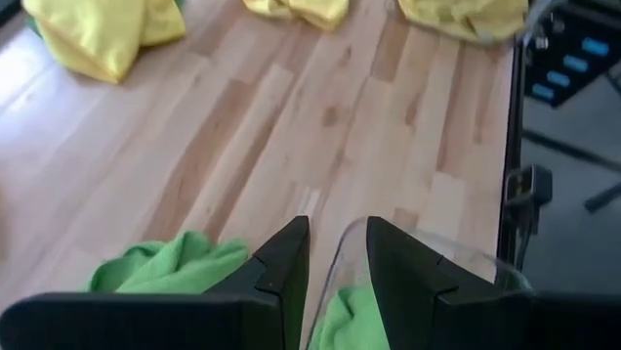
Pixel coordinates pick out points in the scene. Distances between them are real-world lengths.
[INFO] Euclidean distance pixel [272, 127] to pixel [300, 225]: 34.2 cm
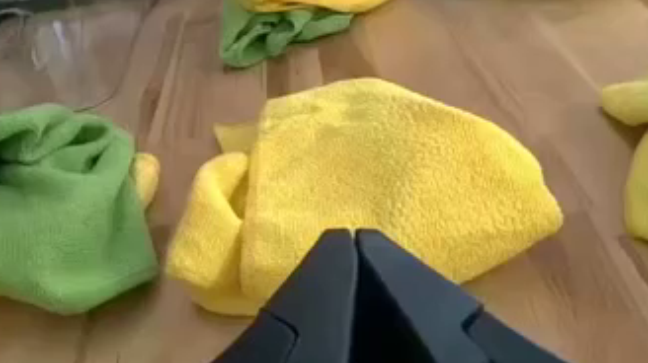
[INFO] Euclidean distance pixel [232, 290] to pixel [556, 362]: 24.8 cm
